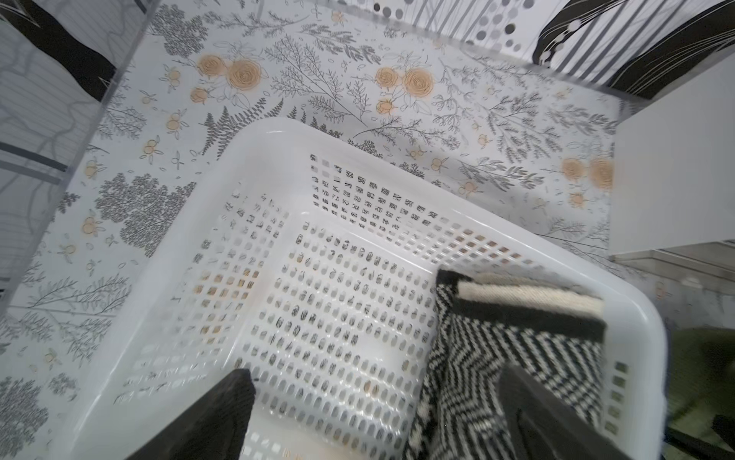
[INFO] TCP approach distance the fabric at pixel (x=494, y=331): 89 millimeters.
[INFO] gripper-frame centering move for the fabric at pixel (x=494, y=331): Right: 98 millimeters and down: 73 millimeters.
